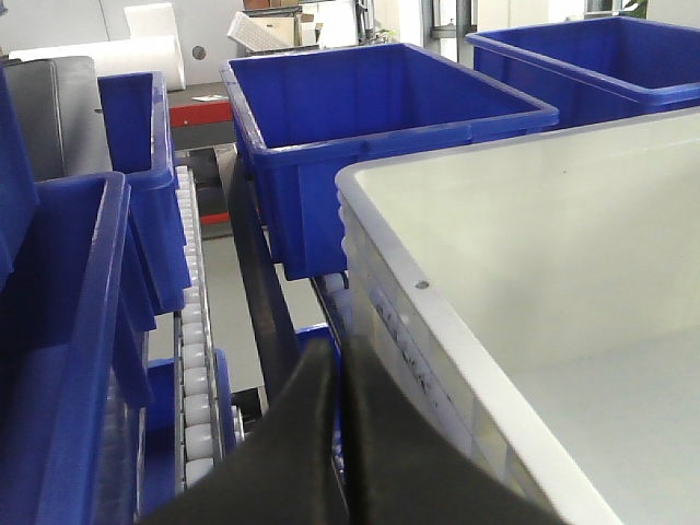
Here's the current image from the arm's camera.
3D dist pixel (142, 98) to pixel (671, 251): 81.6 centimetres
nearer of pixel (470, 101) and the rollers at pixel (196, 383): the rollers at pixel (196, 383)
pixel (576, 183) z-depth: 41.5 centimetres
